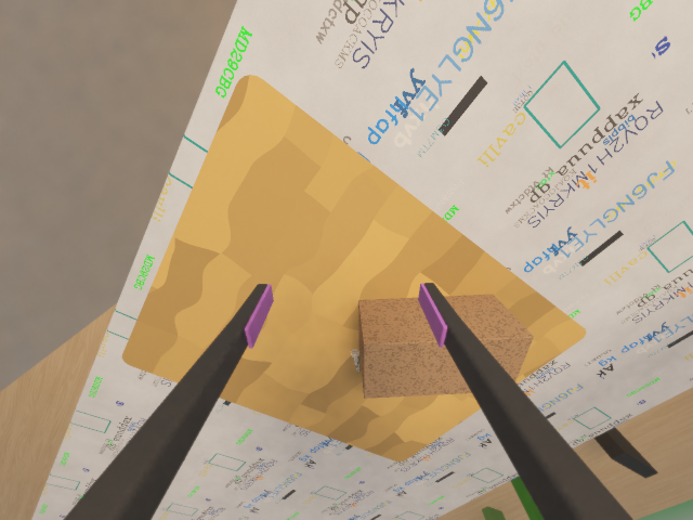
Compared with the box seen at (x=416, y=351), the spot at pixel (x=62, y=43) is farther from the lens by 12.3cm.
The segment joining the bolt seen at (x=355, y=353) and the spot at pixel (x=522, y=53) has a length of 29.0cm.
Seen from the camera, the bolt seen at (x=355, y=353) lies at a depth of 27.9cm.
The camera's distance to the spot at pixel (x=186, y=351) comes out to 28.1cm.
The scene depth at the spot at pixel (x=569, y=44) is 16.7cm.
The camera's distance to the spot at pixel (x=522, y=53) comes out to 16.8cm.
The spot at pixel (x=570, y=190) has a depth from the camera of 21.1cm.
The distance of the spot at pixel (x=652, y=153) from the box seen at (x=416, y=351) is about 24.8cm.
